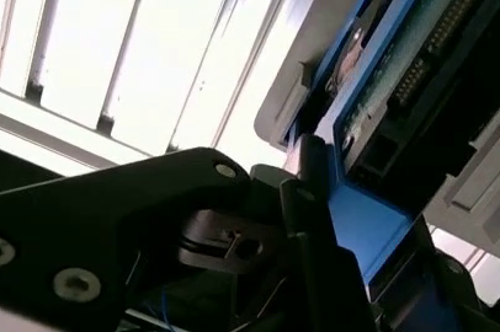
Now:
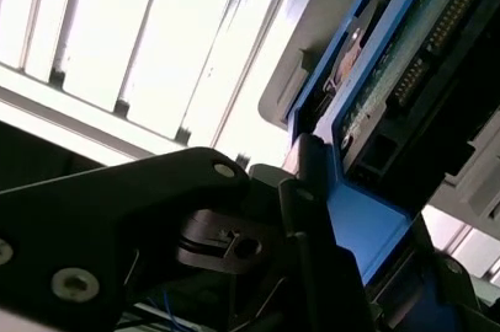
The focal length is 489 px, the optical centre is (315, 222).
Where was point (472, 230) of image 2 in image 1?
[486, 255]
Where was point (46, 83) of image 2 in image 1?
[22, 97]
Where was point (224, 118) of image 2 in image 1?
[218, 134]
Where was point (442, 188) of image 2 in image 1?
[453, 208]
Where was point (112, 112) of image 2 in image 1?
[95, 129]
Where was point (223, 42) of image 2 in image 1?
[215, 54]
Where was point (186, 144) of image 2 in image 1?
hidden
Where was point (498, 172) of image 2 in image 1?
out of view
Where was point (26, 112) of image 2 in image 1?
[1, 129]
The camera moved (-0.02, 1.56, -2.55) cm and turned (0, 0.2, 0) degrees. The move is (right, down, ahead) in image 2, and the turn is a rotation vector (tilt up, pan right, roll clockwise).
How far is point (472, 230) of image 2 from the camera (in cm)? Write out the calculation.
In image 1: (486, 255)
Lens distortion: small
With the camera's turn undone = (486, 255) rotated by (0, -0.2, 0) degrees = (484, 255)
Parallax in y = 255 - 230 = 25 px
Pixels from centre = 255 - 222 = 33 px
Depth = (focal length * move down - pixels from centre * move ahead) / parallax = (489 * 1.56 - 33 * (-2.55)) / 25 = (762.84 - (-84.15)) / 25 = 846.99 / 25 = 33.9 cm
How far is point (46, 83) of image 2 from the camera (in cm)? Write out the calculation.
In image 1: (22, 97)
Lens distortion: small
With the camera's turn undone = (22, 97) rotated by (0, -0.2, 0) degrees = (20, 97)
Parallax in x = 20 - 46 = -26 px
Pixels from centre = 20 - 315 = -295 px
Depth = (focal length * move right - pixels from centre * move ahead) / parallax = (489 * (-0.02) - (-295) * (-2.55)) / (-26) = (-9.78 - 752.25) / (-26) = -762.03 / (-26) = 29.3 cm
